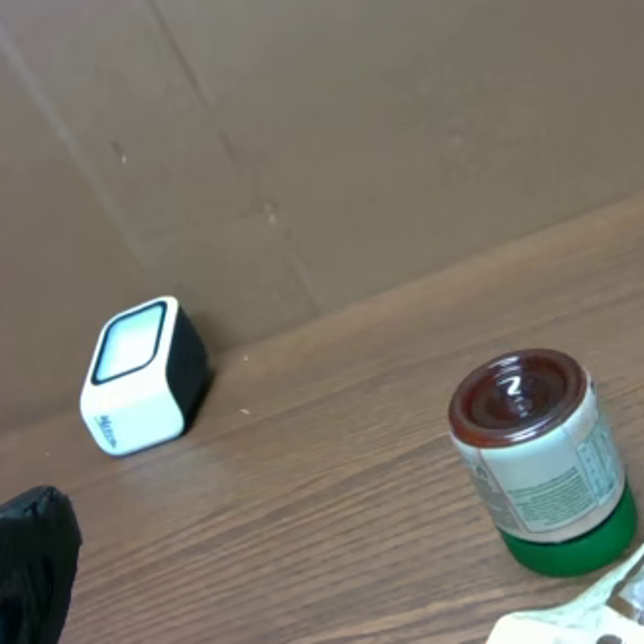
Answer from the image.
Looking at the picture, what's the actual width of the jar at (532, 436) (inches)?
2.4
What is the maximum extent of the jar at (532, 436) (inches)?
3.9
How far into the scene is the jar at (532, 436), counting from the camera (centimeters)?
24.9
